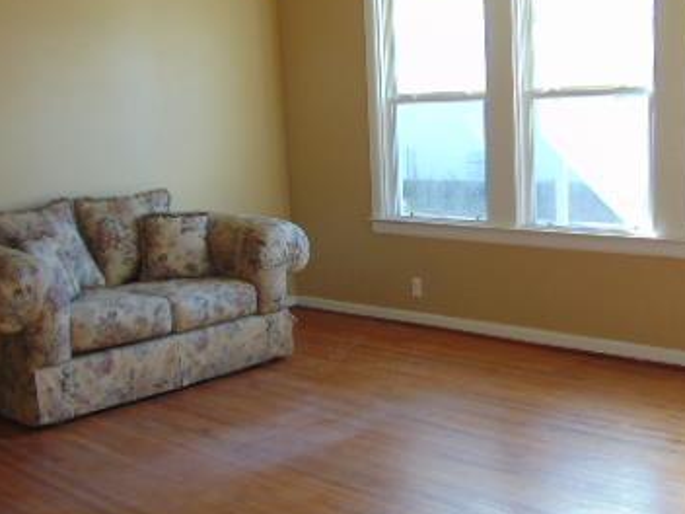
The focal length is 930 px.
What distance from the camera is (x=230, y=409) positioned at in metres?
4.49

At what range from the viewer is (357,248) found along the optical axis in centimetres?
638

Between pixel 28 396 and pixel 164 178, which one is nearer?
pixel 28 396

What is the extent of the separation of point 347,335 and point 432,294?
61cm

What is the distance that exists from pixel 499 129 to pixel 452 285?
40.9 inches

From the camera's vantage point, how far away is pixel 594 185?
16.7 ft

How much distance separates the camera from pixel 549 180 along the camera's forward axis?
17.3 ft

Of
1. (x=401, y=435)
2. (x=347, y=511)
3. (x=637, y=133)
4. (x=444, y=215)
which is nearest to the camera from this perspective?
(x=347, y=511)

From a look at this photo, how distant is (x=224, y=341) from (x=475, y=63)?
223 centimetres

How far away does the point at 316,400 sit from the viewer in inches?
180

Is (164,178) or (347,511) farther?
(164,178)

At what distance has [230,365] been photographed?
5007 millimetres

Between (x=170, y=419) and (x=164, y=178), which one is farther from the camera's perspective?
(x=164, y=178)

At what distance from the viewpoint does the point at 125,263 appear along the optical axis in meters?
5.23

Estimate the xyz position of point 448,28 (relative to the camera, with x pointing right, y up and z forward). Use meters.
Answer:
(0.65, 1.39, 5.65)

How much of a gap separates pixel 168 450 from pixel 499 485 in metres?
1.43

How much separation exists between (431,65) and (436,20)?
0.27 metres

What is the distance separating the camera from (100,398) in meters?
4.46

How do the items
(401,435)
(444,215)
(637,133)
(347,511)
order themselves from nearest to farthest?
(347,511) < (401,435) < (637,133) < (444,215)

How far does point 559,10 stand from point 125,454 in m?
3.24

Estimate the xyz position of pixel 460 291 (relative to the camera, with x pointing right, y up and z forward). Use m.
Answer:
(0.74, -0.21, 5.79)

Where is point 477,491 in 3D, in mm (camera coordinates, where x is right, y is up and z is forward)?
(496, -860, 3402)

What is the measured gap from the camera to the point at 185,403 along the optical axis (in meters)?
4.61
